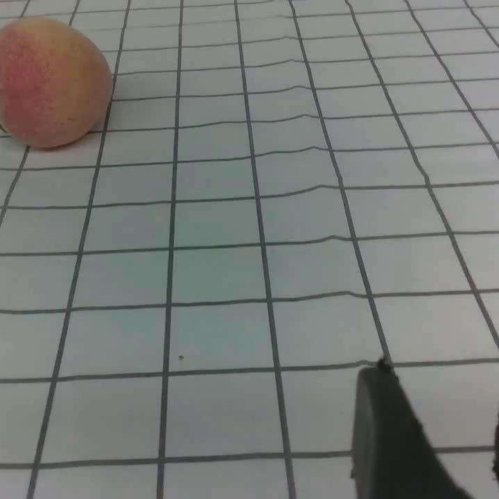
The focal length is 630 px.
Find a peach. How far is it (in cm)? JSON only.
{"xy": [45, 82], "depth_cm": 36.1}
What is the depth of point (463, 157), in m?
0.369
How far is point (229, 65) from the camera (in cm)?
47.7
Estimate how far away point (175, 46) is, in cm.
50.6
